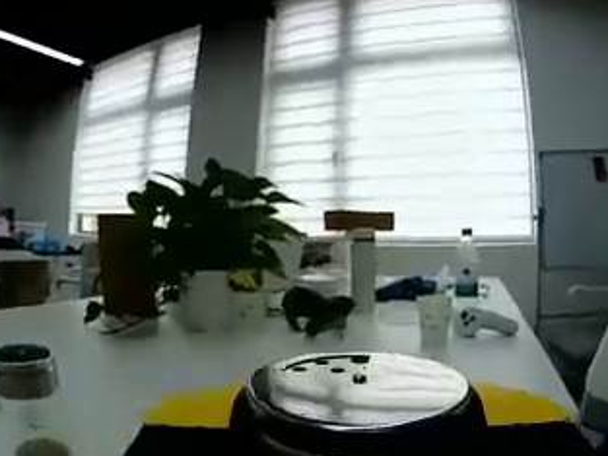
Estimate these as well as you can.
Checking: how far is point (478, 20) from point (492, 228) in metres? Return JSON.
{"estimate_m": 1.29}

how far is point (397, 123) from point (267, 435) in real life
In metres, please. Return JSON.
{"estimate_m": 2.41}

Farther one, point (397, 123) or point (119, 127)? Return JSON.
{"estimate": "point (119, 127)"}

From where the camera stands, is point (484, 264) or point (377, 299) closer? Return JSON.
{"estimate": "point (377, 299)"}

